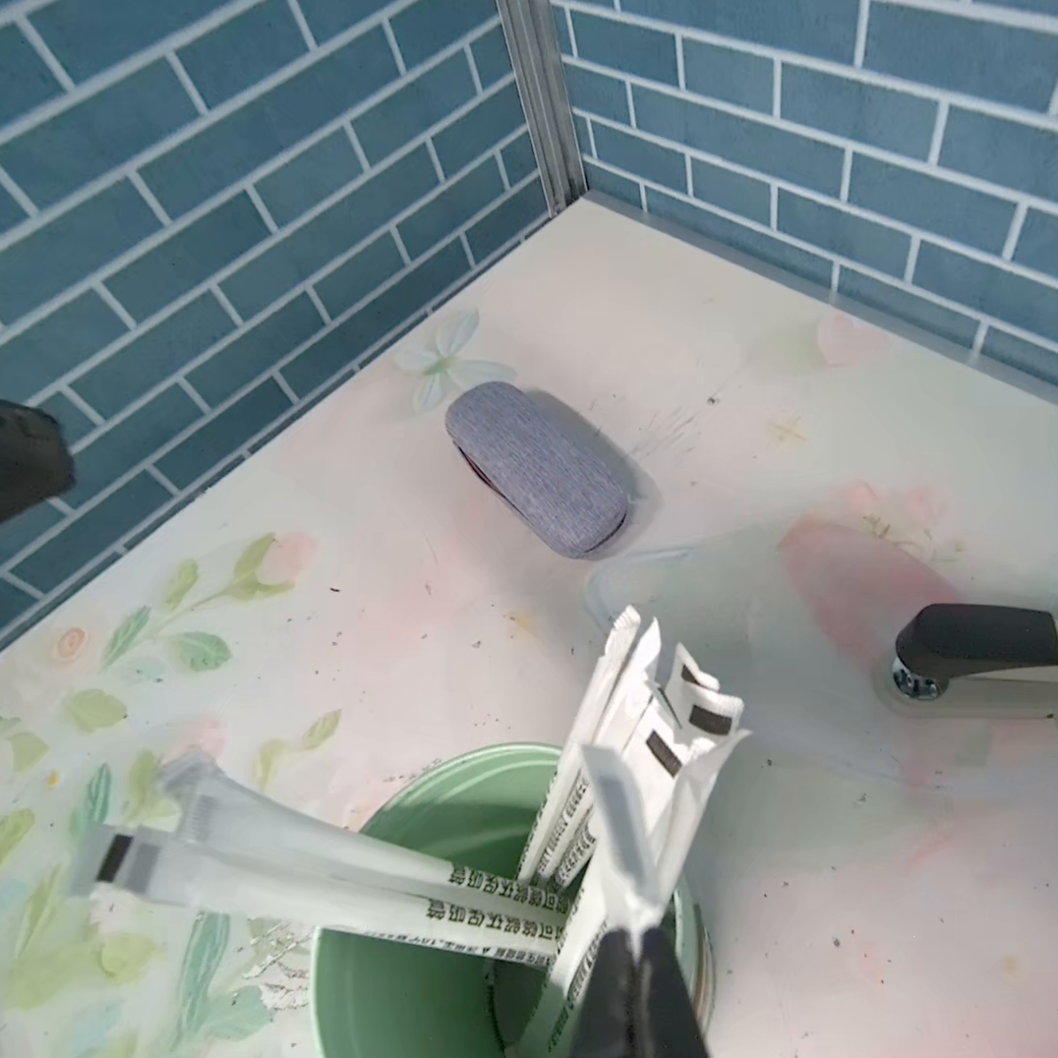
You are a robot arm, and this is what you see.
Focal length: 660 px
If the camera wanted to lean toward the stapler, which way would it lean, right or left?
Right.
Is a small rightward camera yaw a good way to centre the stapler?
Yes.
